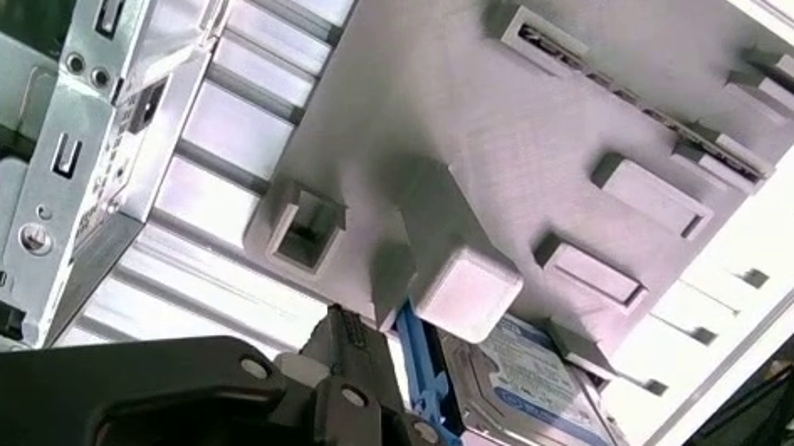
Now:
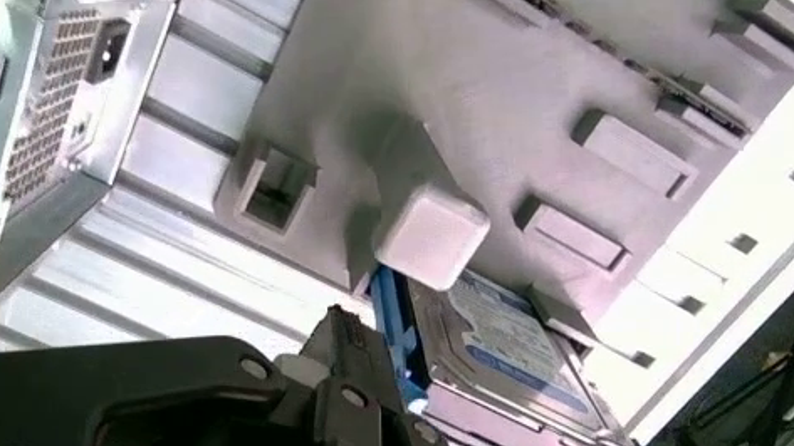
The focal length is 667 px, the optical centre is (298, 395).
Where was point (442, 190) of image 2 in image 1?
[478, 251]
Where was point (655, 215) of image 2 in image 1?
[670, 253]
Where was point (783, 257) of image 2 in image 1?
[791, 293]
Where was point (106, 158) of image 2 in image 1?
[140, 197]
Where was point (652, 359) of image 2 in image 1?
[665, 387]
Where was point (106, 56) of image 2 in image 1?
[147, 107]
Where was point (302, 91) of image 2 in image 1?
[332, 135]
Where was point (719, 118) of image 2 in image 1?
[734, 164]
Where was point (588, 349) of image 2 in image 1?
[605, 382]
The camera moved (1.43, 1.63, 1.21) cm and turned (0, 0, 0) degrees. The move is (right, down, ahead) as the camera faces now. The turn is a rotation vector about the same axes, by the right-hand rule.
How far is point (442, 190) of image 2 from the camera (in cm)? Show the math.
Same point in image 1: (478, 251)
Lens distortion: small
Corrected for the turn = (478, 251) rotated by (0, 0, 0) degrees = (478, 251)
Disparity in y = 251 - 190 = 61 px
Pixels from centre = 251 - 395 = -144 px
Depth = (focal length · move down - pixels from centre · move ahead) / disparity = (667 · 1.63 - (-144) · 1.21) / 61 = (1087.21 - (-174.24)) / 61 = 1261.45 / 61 = 20.7 cm
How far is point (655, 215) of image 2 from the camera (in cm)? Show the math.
Same point in image 1: (670, 253)
Lens distortion: small
Corrected for the turn = (670, 253) rotated by (0, 0, 0) degrees = (670, 253)
Disparity in y = 253 - 215 = 38 px
Pixels from centre = 253 - 395 = -142 px
Depth = (focal length · move down - pixels from centre · move ahead) / disparity = (667 · 1.63 - (-142) · 1.21) / 38 = (1087.21 - (-171.82)) / 38 = 1259.03 / 38 = 33.1 cm
